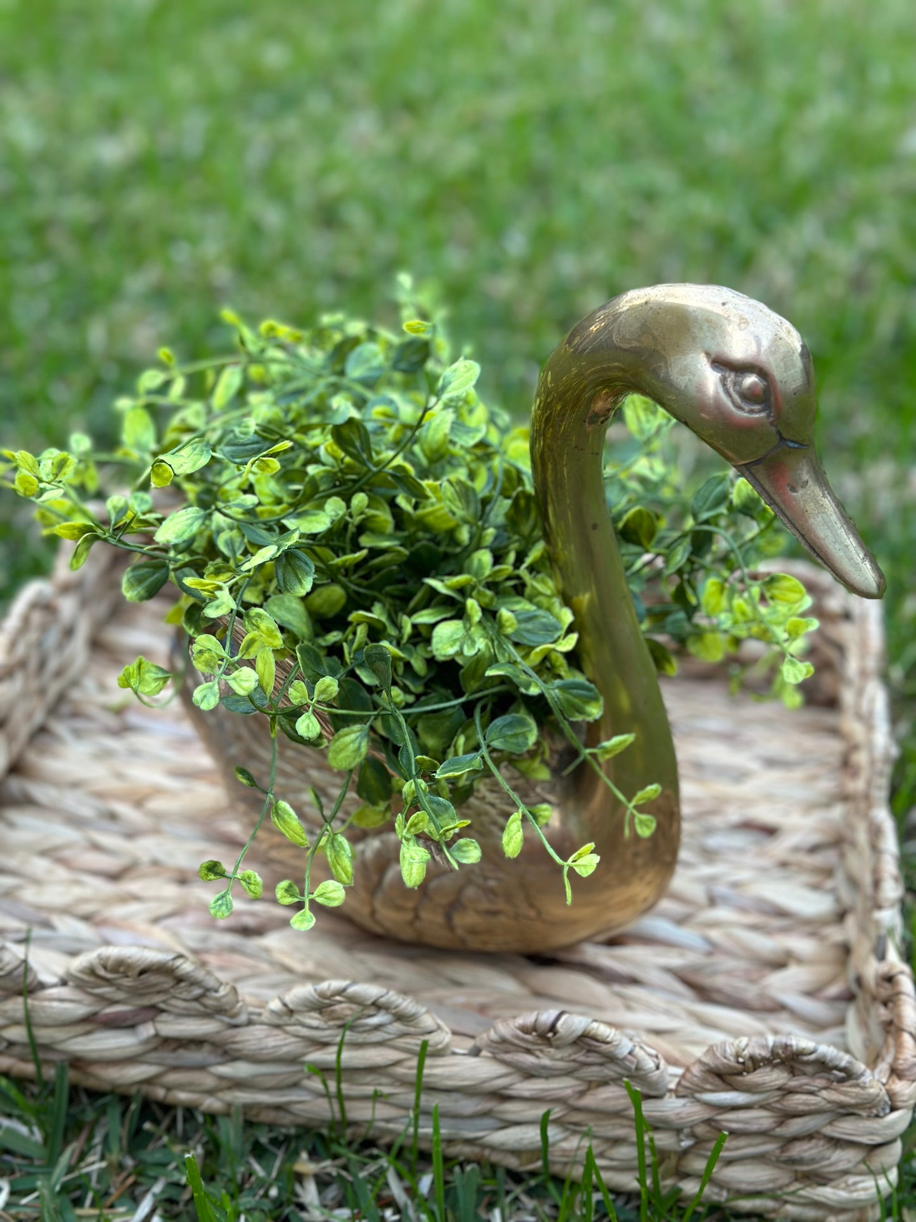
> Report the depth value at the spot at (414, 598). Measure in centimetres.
64.2 cm
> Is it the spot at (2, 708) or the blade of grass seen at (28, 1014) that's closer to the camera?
the blade of grass seen at (28, 1014)
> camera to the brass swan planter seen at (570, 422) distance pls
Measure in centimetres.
61.6 cm
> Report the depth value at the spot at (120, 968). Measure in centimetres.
63.6 cm
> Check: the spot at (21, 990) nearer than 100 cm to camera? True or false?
true
